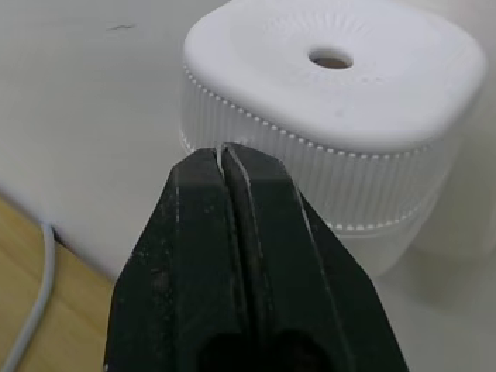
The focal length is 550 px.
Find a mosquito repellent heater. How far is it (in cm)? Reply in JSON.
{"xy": [333, 107], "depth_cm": 10.6}
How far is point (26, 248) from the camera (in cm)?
42.4
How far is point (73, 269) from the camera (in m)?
0.407
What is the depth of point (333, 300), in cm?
6.3
